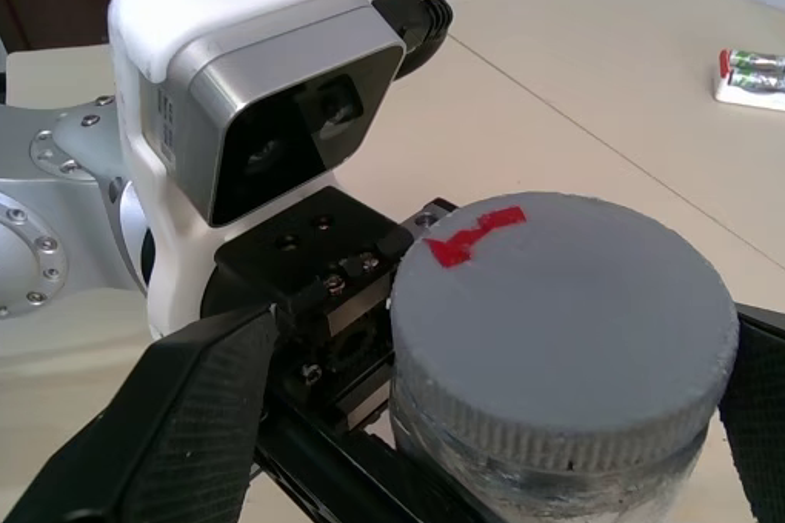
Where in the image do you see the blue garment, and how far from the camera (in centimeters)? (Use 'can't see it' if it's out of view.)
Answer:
can't see it
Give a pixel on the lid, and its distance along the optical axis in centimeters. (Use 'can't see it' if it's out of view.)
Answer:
556,319, 8.2 cm
